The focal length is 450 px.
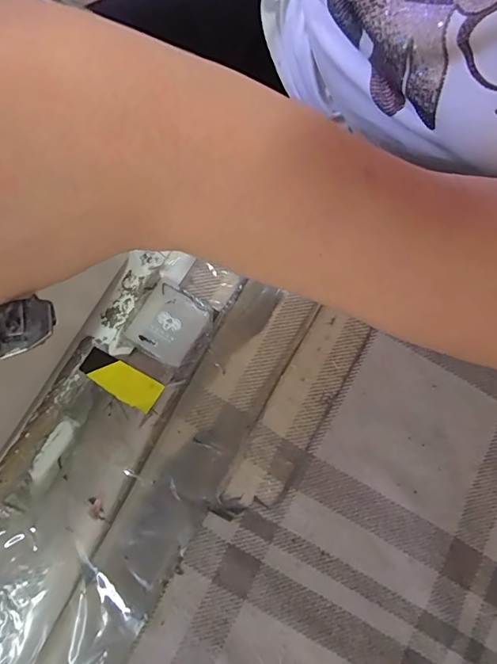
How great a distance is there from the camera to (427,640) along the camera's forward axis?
0.759 feet

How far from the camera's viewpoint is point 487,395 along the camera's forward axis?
0.261 metres

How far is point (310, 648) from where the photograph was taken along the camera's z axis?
8.85 inches

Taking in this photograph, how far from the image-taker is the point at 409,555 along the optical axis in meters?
0.239

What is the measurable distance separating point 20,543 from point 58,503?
2.5 cm

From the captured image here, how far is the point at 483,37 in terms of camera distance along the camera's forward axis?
7.74 inches

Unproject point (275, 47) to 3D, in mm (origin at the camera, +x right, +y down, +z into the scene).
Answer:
(27, -286, 448)

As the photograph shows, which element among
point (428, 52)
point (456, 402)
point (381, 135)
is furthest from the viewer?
point (381, 135)

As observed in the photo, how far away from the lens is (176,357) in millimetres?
246

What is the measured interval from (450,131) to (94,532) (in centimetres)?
28.6

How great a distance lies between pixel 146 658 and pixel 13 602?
0.070 metres

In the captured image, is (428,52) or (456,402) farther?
(456,402)

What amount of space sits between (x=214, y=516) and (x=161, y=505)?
29mm

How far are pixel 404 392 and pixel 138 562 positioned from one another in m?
0.171

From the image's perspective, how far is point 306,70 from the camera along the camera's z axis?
0.421 m

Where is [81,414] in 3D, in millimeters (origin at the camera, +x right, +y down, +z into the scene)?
(-89, 44, 238)

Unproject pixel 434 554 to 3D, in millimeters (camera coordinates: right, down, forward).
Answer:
(100, 119, 239)

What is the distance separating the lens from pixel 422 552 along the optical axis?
0.784 feet

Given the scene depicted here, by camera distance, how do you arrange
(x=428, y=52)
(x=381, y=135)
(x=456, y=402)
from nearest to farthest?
(x=428, y=52) < (x=456, y=402) < (x=381, y=135)

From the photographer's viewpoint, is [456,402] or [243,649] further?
[456,402]

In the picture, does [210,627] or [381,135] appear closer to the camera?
[210,627]

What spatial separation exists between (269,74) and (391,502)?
16.44 inches

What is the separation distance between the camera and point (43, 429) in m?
0.235
